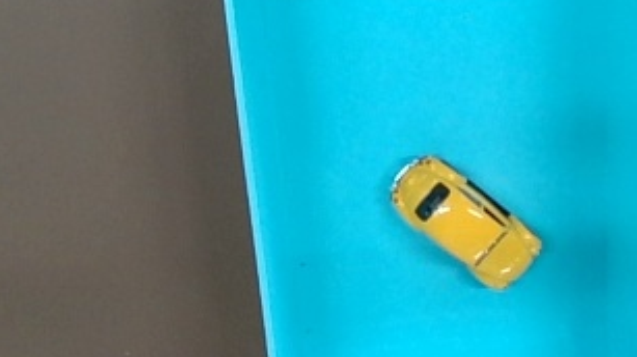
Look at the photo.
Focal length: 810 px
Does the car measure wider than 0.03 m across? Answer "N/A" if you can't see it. Yes.
